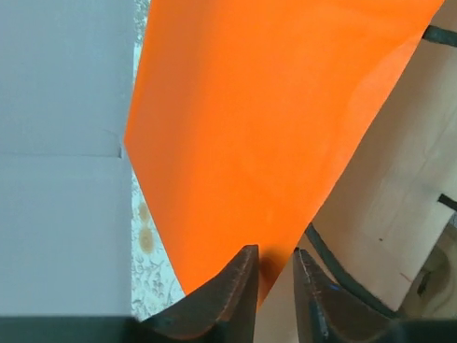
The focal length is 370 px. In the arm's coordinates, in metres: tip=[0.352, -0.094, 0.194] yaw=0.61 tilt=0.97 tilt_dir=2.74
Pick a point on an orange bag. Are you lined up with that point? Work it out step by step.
Orange bag: at (264, 82)
Spot straight below the gripper: (275, 256)
Error right in the picture ~ -0.017 m
Error up in the picture ~ 0.073 m
Picture right, in the arm's axes = (cos(yaw), sin(yaw)) = (cos(0.61), sin(0.61)) = (0.820, 0.573)
Picture up, in the arm's axes = (-sin(yaw), cos(yaw)) = (-0.573, 0.820)
Move = error right * picture right + error up * picture up = -0.017 * (0.820, 0.573) + 0.073 * (-0.573, 0.820) = (-0.056, 0.050) m
New position = tip + move = (0.352, -0.094) + (-0.056, 0.050) = (0.296, -0.044) m
Distance to move = sqrt((-0.056)**2 + 0.050**2) = 0.075 m
Lined up (within 0.02 m)? 0.075 >= 0.02, so no
